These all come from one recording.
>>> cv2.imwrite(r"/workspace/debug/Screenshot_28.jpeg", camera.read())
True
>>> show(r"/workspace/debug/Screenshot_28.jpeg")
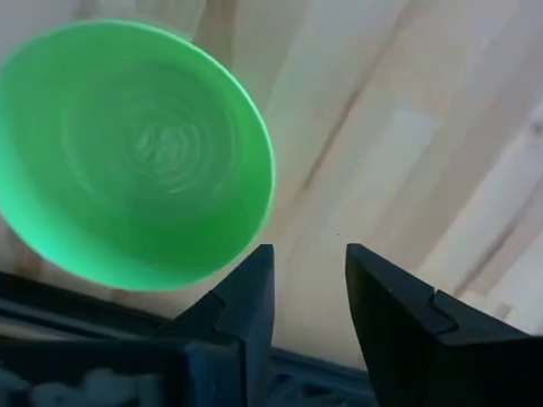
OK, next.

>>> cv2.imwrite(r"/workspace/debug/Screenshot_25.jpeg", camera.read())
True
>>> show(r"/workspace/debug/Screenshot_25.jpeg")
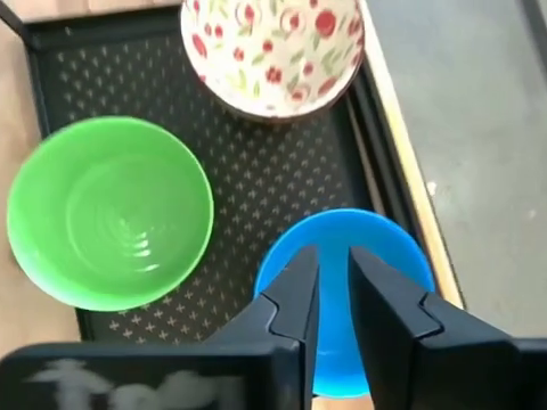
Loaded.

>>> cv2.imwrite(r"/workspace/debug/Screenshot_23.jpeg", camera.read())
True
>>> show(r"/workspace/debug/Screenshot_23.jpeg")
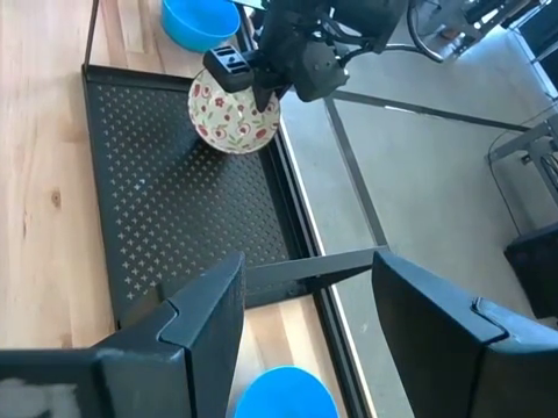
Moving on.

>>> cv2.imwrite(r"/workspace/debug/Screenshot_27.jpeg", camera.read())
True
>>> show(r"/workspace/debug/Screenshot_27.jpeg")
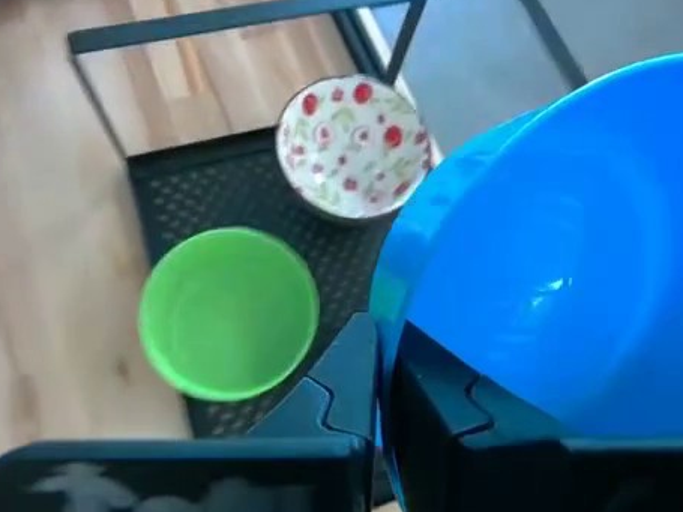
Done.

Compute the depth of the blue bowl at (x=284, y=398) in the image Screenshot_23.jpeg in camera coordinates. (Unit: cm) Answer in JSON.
{"estimate_cm": 38.7}

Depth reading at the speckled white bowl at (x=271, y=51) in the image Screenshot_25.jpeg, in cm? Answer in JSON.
{"estimate_cm": 28.5}

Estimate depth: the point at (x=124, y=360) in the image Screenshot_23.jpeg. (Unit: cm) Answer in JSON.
{"estimate_cm": 3.9}

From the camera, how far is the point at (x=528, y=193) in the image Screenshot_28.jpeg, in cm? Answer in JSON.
{"estimate_cm": 21.6}

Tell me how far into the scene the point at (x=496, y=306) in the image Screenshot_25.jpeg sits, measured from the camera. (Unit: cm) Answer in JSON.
{"estimate_cm": 115.0}

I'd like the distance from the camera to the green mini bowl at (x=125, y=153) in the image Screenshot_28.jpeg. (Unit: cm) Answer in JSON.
{"estimate_cm": 19.4}

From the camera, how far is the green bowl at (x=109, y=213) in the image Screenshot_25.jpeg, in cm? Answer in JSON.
{"estimate_cm": 28.1}

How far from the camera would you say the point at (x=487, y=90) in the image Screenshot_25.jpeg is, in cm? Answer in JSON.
{"estimate_cm": 123.7}

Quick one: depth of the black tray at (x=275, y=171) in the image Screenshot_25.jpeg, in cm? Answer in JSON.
{"estimate_cm": 30.1}

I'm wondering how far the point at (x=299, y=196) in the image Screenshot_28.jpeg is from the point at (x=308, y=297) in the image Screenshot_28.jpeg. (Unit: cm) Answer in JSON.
{"estimate_cm": 7.5}

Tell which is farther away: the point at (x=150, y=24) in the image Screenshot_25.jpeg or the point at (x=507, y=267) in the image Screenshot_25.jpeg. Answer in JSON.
{"estimate": "point at (x=507, y=267) in the image Screenshot_25.jpeg"}

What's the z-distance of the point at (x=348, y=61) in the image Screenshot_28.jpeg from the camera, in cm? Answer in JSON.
{"estimate_cm": 18.1}

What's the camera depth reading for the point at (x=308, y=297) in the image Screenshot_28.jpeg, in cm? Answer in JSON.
{"estimate_cm": 24.6}

